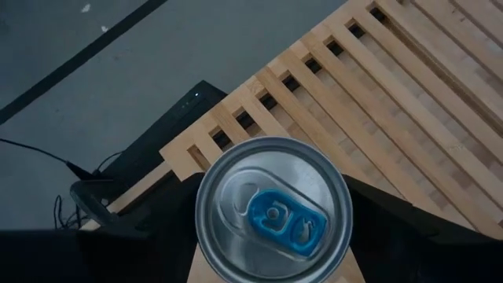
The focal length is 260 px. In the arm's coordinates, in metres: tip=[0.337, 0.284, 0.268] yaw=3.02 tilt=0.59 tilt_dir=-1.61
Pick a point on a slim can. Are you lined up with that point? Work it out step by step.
Slim can: at (275, 209)
Spot straight below the gripper: (276, 188)
Gap right in the image ≈ -0.001 m
Gap up in the image ≈ -0.008 m
Image right, in the arm's axes = (cos(yaw), sin(yaw)) = (cos(3.02), sin(3.02)) = (-0.993, 0.121)
Image up, in the arm's axes = (-sin(yaw), cos(yaw)) = (-0.121, -0.993)
Move = gap right × image right + gap up × image up = -0.001 × (-0.993, 0.121) + (-0.008) × (-0.121, -0.993) = (0.002, 0.008) m
New position = tip + move = (0.337, 0.284) + (0.002, 0.008) = (0.339, 0.292) m
Length of the move = √(0.002² + 0.008²) = 0.008 m
Lined up (within 0.02 m)? 0.008 < 0.02, so yes
